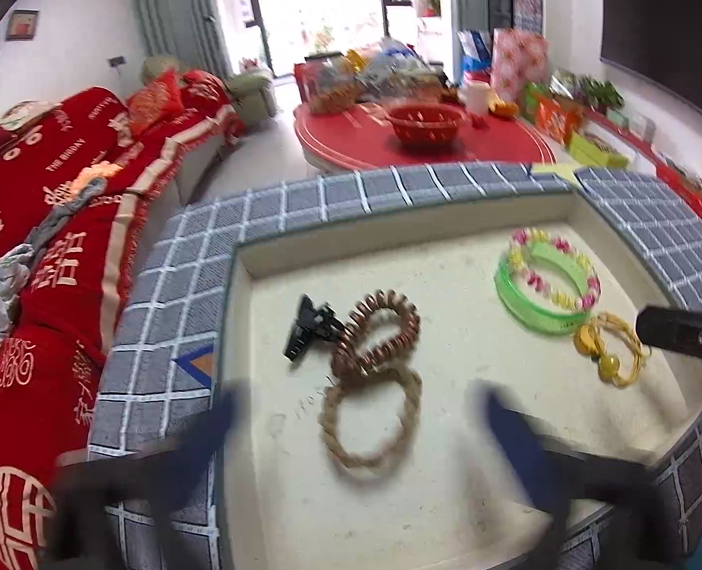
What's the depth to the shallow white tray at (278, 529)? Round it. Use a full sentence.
The distance between the lens and the shallow white tray at (278, 529) is 11 cm.
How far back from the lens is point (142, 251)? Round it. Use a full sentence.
The photo places point (142, 251) at a depth of 80 cm.
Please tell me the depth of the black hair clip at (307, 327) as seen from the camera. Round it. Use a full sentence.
The range from the camera to the black hair clip at (307, 327) is 16 cm.
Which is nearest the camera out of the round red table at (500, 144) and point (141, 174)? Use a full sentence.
Checking the round red table at (500, 144) against point (141, 174), the one with less depth is the round red table at (500, 144).
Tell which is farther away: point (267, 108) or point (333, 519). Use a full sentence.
Between point (267, 108) and point (333, 519), the one lying at greater depth is point (267, 108).
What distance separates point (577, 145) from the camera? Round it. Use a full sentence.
From where the picture was taken, point (577, 145) is about 136 cm away.
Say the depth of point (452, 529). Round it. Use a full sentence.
From the look of it, point (452, 529) is 10 cm from the camera.
